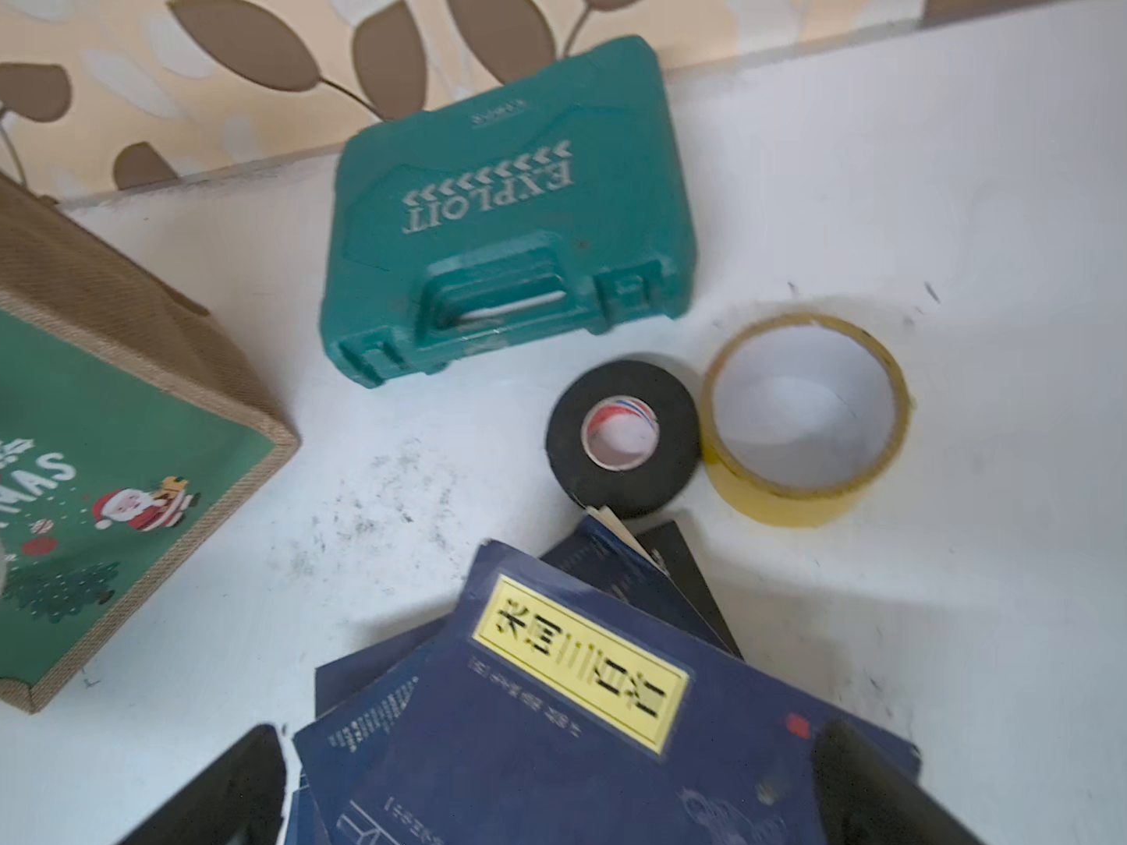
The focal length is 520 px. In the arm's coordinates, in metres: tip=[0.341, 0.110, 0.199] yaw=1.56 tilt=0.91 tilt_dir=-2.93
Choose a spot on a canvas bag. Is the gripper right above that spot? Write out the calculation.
Canvas bag: pixel (58, 384)
Spot straight below the gripper: (627, 732)
Offset right in the picture ≈ -0.277 m
Offset up in the picture ≈ 0.148 m
Picture right, in the arm's axes = (cos(yaw), sin(yaw)) = (cos(1.56), sin(1.56)) = (0.011, 1.000)
Picture up, in the arm's axes = (-sin(yaw), cos(yaw)) = (-1.000, 0.011)
Move = offset right * picture right + offset up * picture up = -0.277 * (0.011, 1.000) + 0.148 * (-1.000, 0.011) = (-0.151, -0.275) m
Goal = tip + move = (0.341, 0.110) + (-0.151, -0.275) = (0.190, -0.165) m
Distance to move = sqrt((-0.151)^2 + (-0.275)^2) = 0.314 m
Lined up (within 0.02 m)? 0.314 >= 0.02, so no
